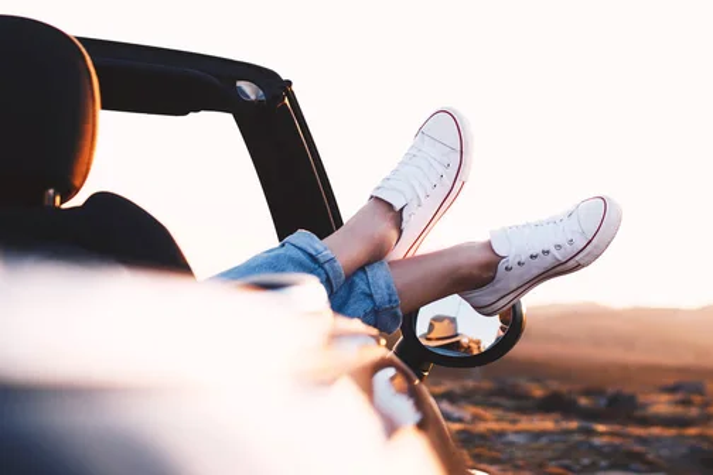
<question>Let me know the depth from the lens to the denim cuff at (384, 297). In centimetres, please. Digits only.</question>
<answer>232.6</answer>
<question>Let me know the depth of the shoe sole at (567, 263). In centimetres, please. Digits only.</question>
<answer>260.9</answer>
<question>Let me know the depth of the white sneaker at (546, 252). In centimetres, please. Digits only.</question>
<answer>257.4</answer>
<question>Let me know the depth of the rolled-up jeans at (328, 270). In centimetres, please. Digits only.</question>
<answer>224.2</answer>
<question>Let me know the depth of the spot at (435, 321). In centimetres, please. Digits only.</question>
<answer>243.4</answer>
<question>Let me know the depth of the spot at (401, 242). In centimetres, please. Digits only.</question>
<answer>252.6</answer>
